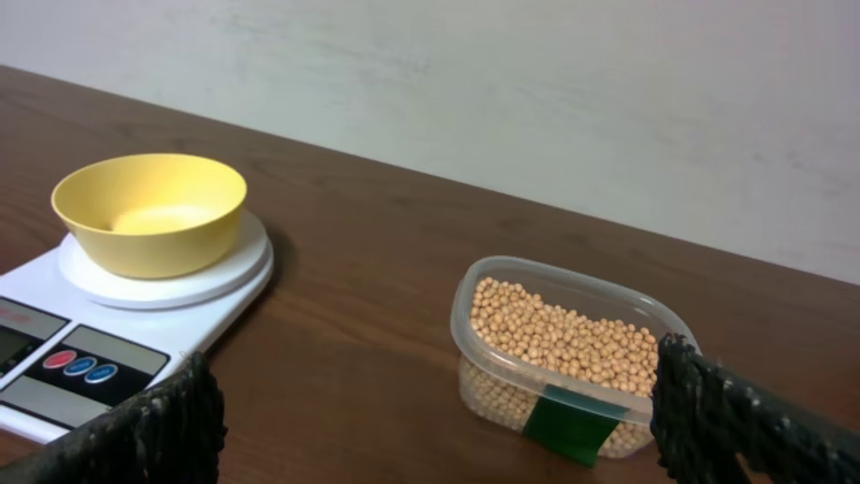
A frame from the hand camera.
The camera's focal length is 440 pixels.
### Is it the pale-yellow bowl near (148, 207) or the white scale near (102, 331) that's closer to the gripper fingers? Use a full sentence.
Measured against the pale-yellow bowl and the white scale, the gripper tips sit closer to the white scale.

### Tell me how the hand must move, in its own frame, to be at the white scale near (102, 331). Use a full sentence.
The hand-frame displacement from the fingertips to the white scale near (102, 331) is 20.4 cm to the left, 9.3 cm down and 14.9 cm forward.

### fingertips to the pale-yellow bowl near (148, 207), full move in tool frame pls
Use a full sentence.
In the end effector's own frame, reaching the pale-yellow bowl near (148, 207) takes a move of 22.4 cm to the left, 4.9 cm down and 25.2 cm forward.

